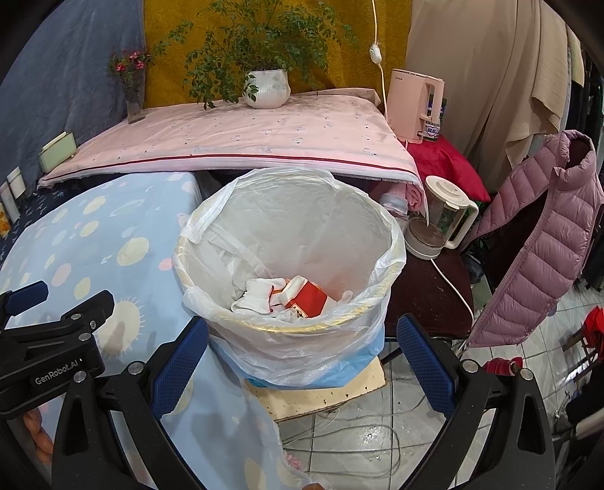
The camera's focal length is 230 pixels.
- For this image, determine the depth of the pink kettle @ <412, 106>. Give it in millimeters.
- Its depth is about 552 millimeters.
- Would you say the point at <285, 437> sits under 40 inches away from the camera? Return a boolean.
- true
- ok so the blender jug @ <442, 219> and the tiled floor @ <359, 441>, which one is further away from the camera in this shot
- The tiled floor, it's more distant.
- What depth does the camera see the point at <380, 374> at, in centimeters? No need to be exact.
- It's 37 centimeters away.
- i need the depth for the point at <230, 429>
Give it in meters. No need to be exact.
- It's 0.15 meters away.
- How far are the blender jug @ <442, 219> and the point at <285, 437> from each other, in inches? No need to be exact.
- Close to 34 inches.
